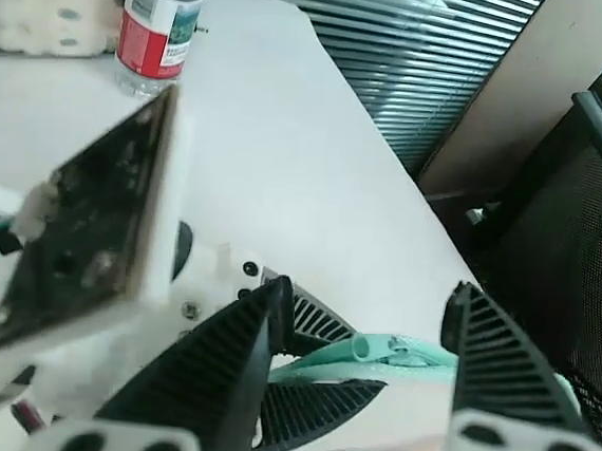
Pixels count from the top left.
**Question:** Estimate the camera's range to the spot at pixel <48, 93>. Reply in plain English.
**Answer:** Relative to the camera, the spot at pixel <48, 93> sits at a depth of 16.4 in.

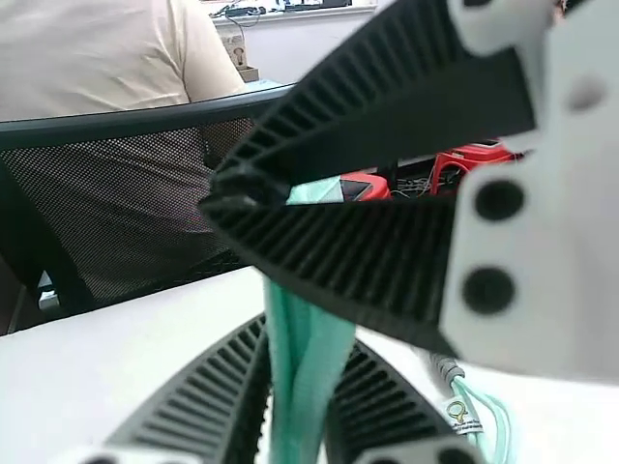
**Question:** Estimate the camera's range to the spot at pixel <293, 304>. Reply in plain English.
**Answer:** Relative to the camera, the spot at pixel <293, 304> sits at a depth of 4.1 in.

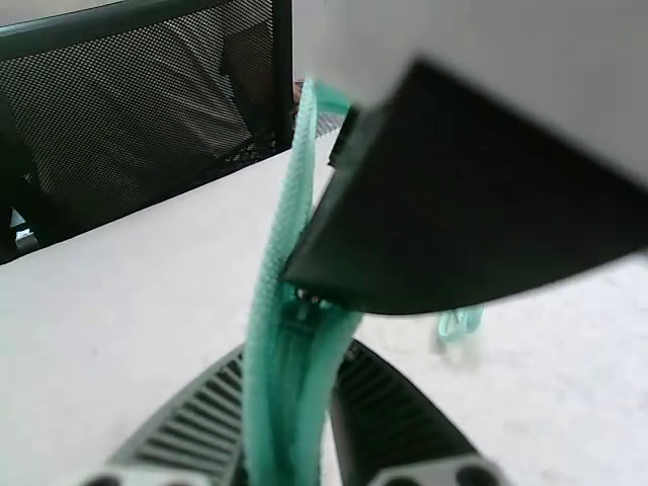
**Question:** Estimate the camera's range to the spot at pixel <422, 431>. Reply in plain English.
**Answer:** Relative to the camera, the spot at pixel <422, 431> sits at a depth of 3.5 in.

